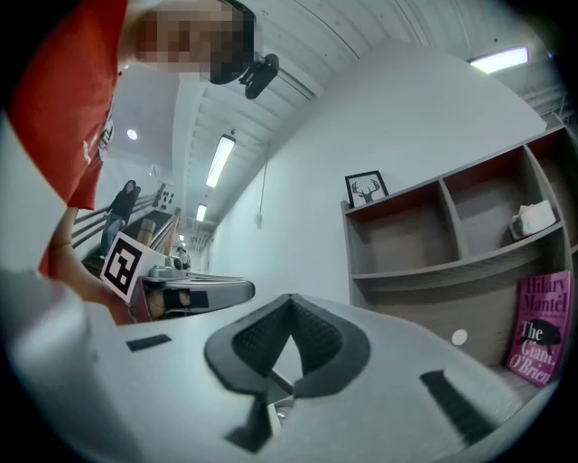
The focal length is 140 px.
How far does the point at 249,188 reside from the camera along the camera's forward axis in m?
2.061

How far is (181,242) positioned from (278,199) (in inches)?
224.15

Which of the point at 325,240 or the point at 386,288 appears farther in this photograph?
the point at 325,240

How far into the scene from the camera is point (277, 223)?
1.100m

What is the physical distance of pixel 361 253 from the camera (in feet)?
1.505

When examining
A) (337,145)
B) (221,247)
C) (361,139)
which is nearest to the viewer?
(361,139)

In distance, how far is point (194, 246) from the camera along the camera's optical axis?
15.816 feet

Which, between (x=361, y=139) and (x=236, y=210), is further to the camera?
(x=236, y=210)

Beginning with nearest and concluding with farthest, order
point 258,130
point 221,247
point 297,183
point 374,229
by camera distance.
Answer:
point 374,229 < point 297,183 < point 258,130 < point 221,247

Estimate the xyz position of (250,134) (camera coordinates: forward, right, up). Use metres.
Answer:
(1.824, -0.620, 1.439)

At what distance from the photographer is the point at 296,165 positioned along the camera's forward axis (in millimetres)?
1095

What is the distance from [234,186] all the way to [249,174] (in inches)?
34.84

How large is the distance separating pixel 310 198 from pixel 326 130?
567 millimetres

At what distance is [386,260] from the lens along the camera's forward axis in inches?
16.48

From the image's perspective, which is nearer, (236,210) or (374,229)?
(374,229)

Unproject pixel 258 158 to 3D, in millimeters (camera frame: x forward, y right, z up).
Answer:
(2155, -547, 1175)

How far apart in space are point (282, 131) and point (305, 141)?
2.671 ft

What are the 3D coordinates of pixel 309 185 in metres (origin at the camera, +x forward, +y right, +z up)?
(0.894, 0.125, 0.281)

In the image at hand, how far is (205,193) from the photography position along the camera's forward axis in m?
3.222

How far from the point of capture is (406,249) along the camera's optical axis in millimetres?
374

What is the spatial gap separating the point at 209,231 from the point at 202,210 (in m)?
1.549

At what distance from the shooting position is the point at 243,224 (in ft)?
6.087

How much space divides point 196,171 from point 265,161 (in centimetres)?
178.9
